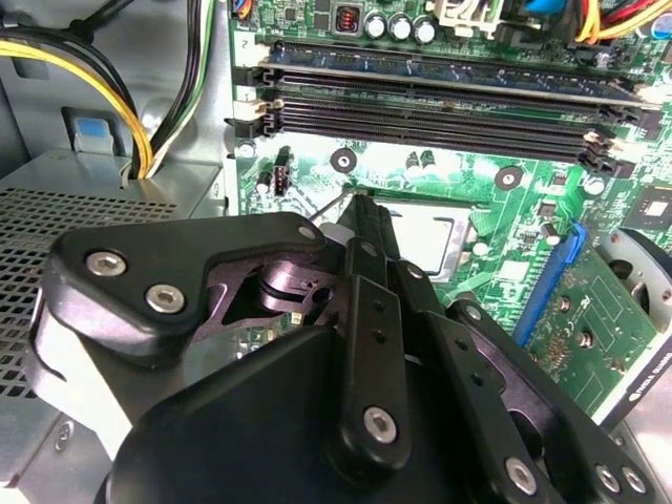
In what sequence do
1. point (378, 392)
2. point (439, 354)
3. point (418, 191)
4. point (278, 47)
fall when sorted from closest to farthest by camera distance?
point (378, 392), point (439, 354), point (278, 47), point (418, 191)

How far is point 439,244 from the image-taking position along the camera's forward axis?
8.02 inches

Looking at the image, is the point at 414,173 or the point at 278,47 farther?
the point at 414,173

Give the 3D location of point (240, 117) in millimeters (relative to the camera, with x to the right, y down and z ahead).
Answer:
(-36, -51, 159)

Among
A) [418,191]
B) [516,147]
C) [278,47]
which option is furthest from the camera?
[418,191]

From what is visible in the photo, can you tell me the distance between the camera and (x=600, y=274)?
17.3 cm

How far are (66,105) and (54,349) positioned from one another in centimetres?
16.3

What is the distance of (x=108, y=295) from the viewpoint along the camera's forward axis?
64 mm

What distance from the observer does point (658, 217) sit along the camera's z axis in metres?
0.192

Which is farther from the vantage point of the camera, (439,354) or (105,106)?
(105,106)

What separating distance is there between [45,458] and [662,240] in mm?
253

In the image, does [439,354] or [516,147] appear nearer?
[439,354]

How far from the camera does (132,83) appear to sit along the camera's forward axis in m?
0.181

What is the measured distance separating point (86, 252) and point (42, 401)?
0.049 m

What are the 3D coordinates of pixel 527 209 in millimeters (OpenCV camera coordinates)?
(91, -19, 195)

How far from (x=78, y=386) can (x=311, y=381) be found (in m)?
0.039

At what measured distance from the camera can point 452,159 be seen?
183 millimetres

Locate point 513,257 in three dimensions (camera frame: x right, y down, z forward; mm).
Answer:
(91, 4, 212)

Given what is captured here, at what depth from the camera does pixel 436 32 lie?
0.147 metres

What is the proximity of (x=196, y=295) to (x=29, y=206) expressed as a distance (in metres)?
0.130

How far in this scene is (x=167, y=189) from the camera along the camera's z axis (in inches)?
7.02

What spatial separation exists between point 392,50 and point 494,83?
0.137 ft

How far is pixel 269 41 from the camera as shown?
0.159m
